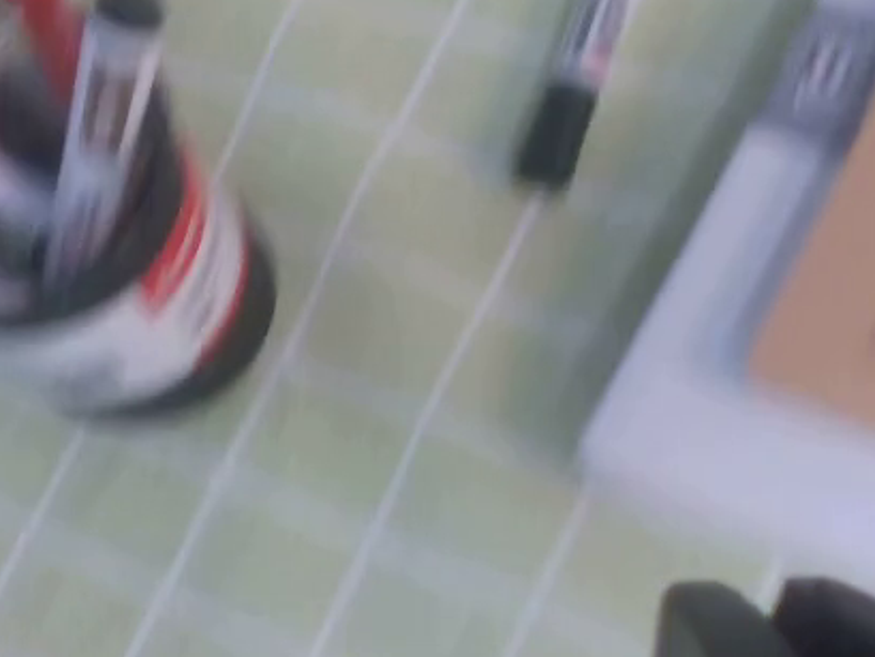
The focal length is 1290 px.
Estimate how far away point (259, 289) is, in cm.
36.4
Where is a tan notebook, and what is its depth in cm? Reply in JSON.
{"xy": [856, 339], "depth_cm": 29.9}
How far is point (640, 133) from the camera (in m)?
0.358
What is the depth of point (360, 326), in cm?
36.7
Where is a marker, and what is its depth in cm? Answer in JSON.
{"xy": [553, 146], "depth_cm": 35.9}
